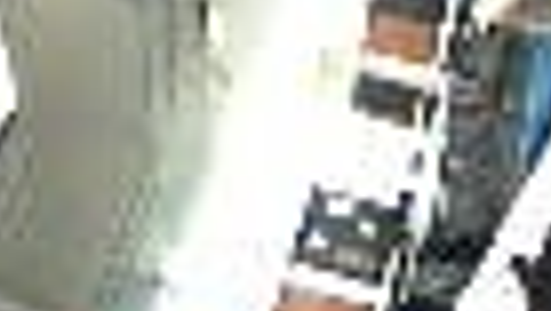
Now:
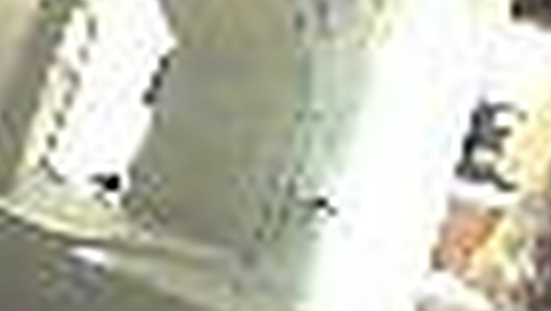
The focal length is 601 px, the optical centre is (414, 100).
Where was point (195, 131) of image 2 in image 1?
[35, 199]
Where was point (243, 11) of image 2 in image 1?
[95, 82]
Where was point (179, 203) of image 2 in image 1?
[13, 269]
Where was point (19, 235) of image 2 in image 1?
out of view
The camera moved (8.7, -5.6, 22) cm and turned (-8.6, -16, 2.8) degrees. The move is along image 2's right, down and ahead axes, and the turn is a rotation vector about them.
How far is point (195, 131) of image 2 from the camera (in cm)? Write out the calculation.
Match in image 1: (35, 199)
Lens distortion: too large to triangulate
Depth by eye ≈ 395.2 cm
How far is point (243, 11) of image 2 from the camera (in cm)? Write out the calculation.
Match in image 1: (95, 82)
Lens distortion: too large to triangulate
Depth by eye ≈ 391.5 cm
